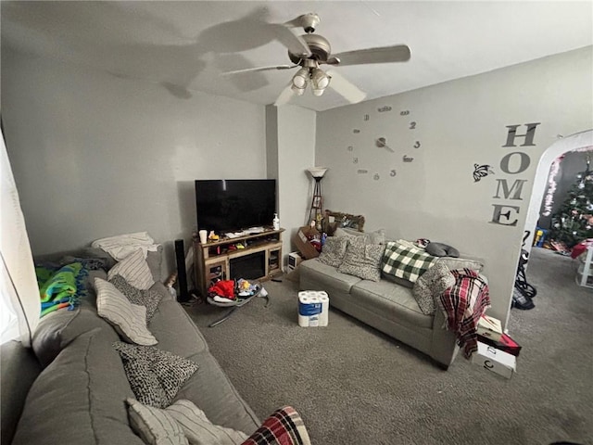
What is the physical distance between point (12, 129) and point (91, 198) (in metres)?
0.72

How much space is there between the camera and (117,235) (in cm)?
248

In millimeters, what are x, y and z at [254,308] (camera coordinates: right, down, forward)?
(-471, 958, 2674)

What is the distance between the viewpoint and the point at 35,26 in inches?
61.4

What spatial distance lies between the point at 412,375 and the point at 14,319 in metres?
2.36

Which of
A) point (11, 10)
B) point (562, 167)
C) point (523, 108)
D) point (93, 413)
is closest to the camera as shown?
point (93, 413)

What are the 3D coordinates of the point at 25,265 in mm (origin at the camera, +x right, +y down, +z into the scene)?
(-1237, 197, 1092)

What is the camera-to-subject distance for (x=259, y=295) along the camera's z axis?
2.68m

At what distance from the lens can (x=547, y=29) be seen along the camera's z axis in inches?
60.0

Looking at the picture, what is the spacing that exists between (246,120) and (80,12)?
6.35ft

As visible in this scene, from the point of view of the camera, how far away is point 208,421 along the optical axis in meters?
1.01

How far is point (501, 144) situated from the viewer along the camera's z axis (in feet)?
7.07

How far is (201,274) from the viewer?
284 cm

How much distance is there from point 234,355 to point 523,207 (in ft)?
9.13

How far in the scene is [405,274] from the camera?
2377 millimetres

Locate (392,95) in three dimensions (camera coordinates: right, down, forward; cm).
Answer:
(112, -149, 280)

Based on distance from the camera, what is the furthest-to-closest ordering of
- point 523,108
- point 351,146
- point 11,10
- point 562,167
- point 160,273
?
point 562,167
point 351,146
point 160,273
point 523,108
point 11,10

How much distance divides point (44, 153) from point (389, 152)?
3.44 m

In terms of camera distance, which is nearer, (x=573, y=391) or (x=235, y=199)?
(x=573, y=391)

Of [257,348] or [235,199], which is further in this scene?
[235,199]

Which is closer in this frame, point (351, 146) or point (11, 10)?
point (11, 10)

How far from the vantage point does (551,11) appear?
135 centimetres

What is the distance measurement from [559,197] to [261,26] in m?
6.50
